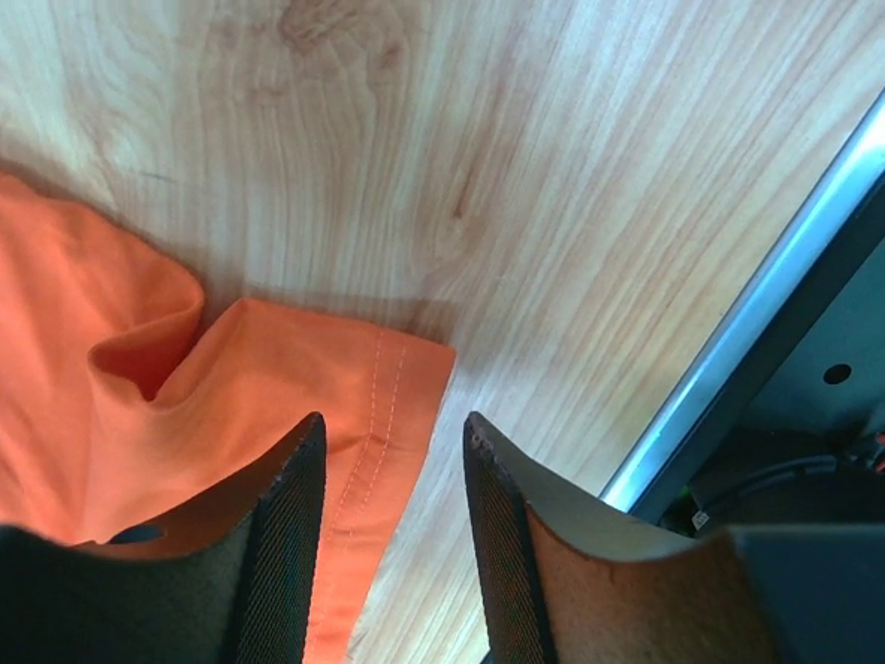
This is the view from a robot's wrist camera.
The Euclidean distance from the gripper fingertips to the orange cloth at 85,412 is 8.7 centimeters.
